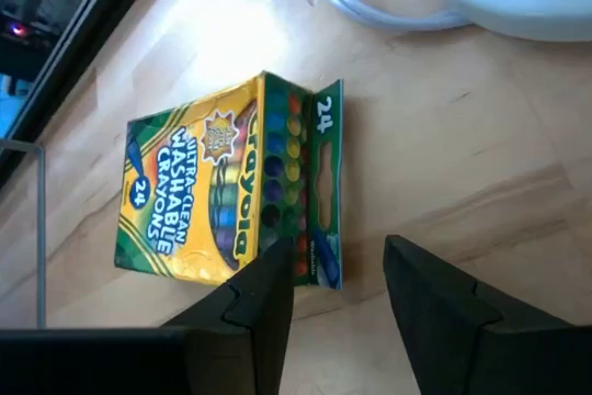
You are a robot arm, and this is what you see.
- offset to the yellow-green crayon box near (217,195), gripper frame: 43 millimeters to the left; 12 millimeters up; 19 millimeters forward.
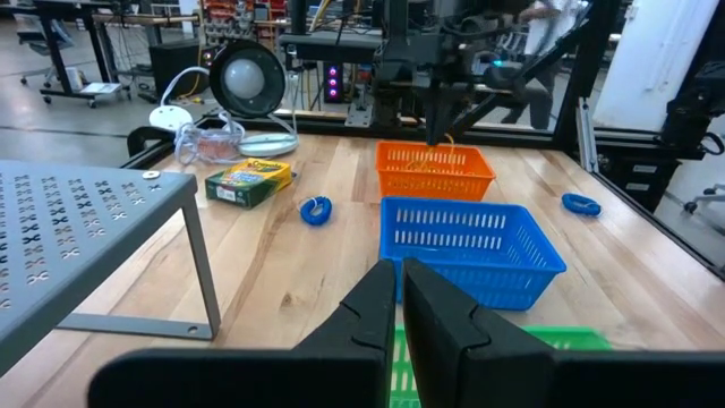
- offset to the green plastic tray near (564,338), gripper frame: 118 millimeters to the right; 103 millimeters down; 95 millimeters forward.
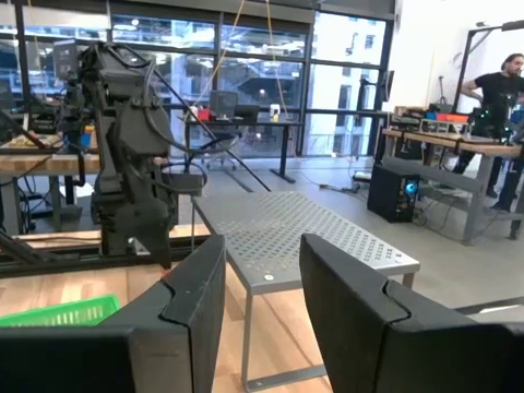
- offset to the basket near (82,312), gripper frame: 207 millimeters to the left; 243 millimeters down; 273 millimeters forward.
